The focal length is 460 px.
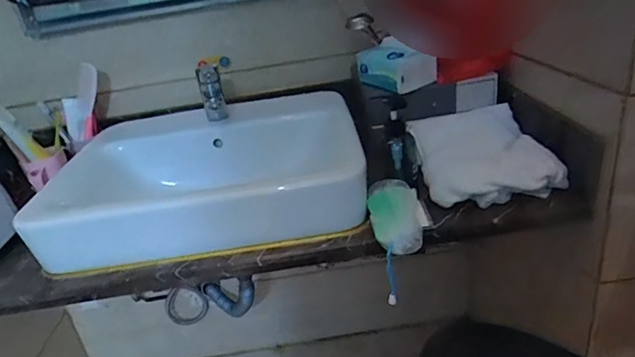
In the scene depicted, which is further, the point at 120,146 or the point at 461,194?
the point at 120,146

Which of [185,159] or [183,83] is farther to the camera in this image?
[183,83]

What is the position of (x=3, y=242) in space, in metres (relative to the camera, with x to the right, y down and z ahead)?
(-0.529, 0.108, 0.781)

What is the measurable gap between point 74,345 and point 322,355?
70.4 centimetres

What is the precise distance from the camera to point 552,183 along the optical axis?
27.59 inches

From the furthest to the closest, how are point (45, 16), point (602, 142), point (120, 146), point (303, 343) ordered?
1. point (303, 343)
2. point (45, 16)
3. point (120, 146)
4. point (602, 142)

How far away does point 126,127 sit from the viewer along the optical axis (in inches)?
38.16

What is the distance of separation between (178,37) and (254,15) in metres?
0.180

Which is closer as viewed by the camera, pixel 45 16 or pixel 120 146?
pixel 120 146

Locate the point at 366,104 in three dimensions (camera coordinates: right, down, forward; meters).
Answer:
(0.100, -0.150, 0.938)

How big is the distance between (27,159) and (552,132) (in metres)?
0.947

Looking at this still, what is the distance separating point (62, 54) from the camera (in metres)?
1.071

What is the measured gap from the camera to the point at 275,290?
4.321 ft

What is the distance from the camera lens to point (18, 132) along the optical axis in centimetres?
86.1

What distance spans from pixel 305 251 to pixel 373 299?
72.2 centimetres

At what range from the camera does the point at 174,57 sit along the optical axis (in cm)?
106.0

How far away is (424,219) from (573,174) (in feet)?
0.794

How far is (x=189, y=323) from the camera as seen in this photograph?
52.73 inches

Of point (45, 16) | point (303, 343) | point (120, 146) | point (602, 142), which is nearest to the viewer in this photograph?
point (602, 142)

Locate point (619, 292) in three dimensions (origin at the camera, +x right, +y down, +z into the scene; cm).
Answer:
(47.2, 17.8, 72.2)

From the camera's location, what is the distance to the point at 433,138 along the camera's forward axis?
0.804 metres

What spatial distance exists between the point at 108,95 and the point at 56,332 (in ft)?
2.134

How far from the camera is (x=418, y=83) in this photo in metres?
0.897
